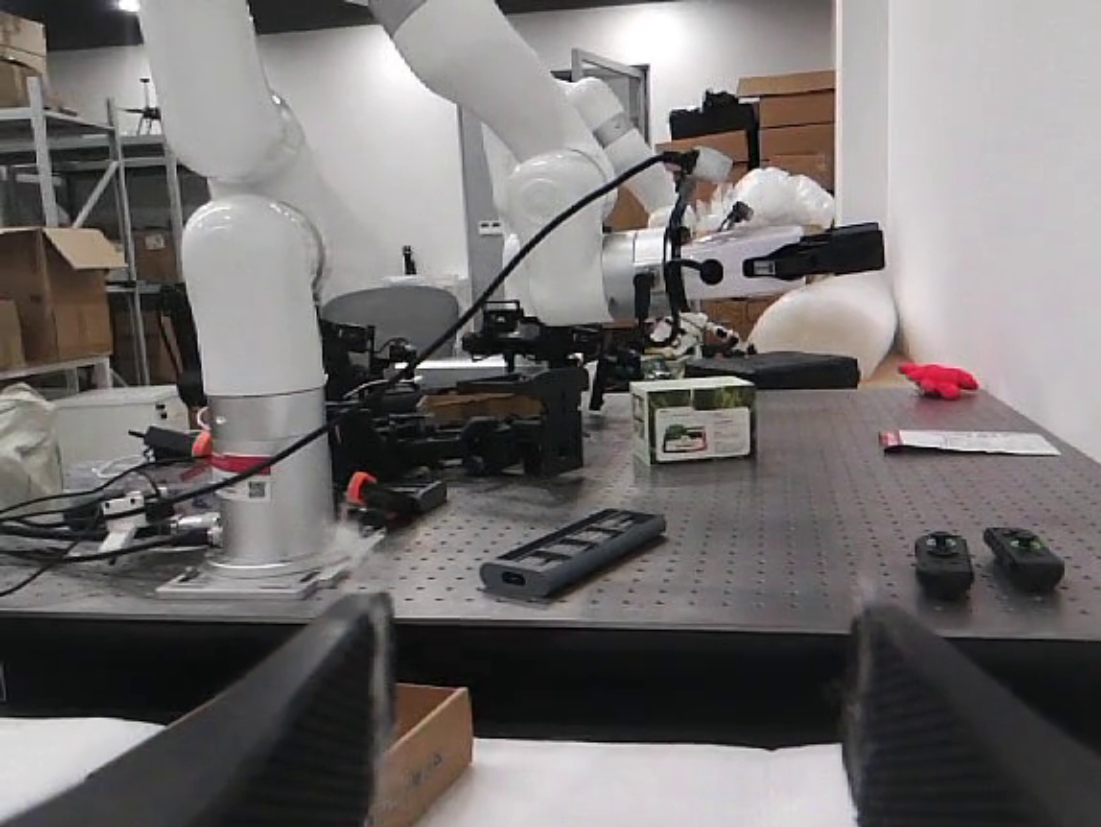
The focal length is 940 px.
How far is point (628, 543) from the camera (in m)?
0.810
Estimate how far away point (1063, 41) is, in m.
1.224
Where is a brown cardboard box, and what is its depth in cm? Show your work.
Pixel: (52, 269)
Edges: (62, 229), (62, 359)
Span in pixels = 359 - 229 = 130 px
Real span ≈ 50.1 cm
Depth = focal length * real span / span in pixels = 940 * 50.1 / 130 = 362.3 cm
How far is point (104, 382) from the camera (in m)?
4.118
